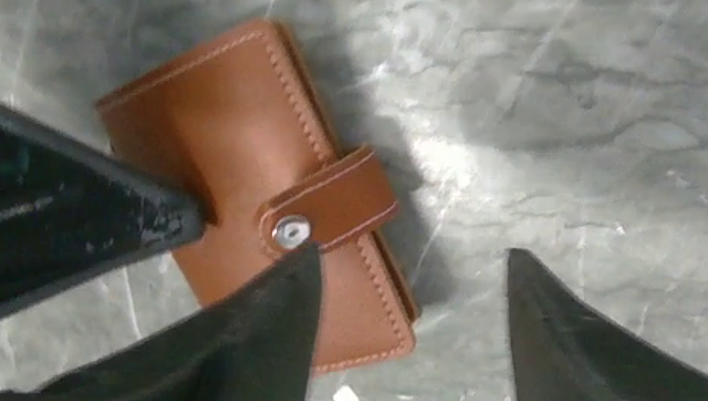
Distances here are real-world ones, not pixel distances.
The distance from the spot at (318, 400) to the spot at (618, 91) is 15.4 cm.
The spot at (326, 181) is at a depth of 18.8 cm.
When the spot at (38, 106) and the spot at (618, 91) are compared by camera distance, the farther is the spot at (38, 106).
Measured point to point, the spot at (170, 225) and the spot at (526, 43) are 11.3 cm apart.
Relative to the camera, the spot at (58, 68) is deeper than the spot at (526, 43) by 6.6 cm.
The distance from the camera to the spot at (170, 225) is 19.8 cm.
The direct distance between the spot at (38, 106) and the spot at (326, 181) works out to 12.2 cm.
